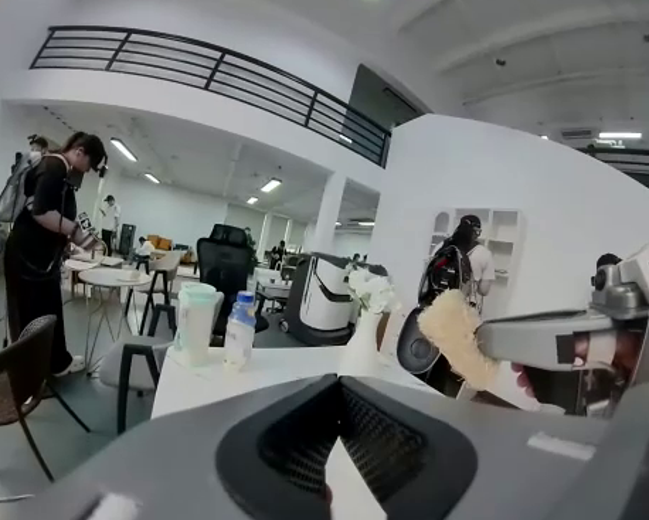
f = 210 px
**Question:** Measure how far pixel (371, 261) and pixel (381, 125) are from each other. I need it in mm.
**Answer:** 2793 mm

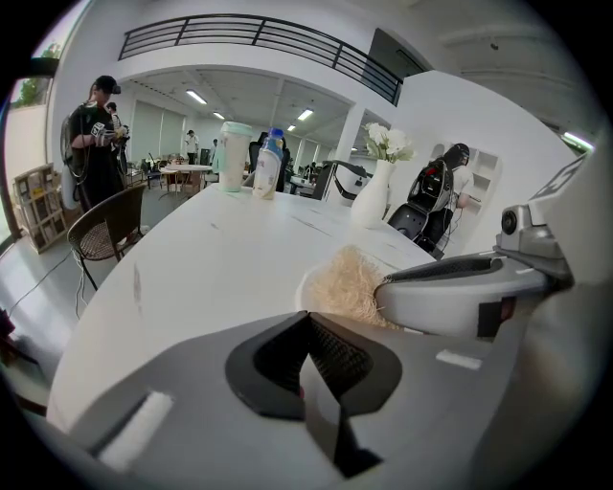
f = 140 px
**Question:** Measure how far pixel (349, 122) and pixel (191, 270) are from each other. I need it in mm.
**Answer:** 3379 mm

